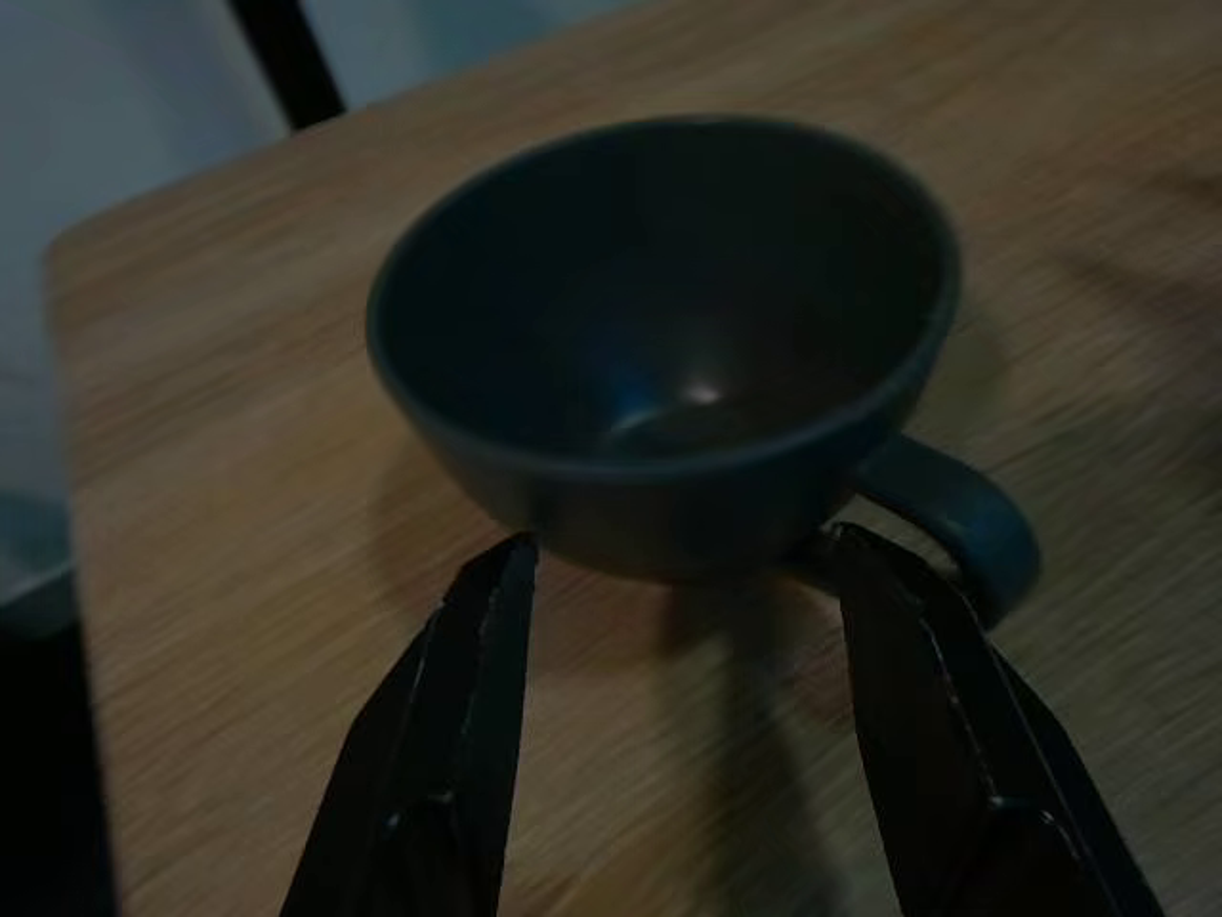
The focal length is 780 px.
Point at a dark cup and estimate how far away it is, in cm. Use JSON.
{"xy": [707, 405], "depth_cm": 18.7}
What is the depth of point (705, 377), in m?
0.187
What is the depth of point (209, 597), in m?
0.177
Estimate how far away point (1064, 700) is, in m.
0.133
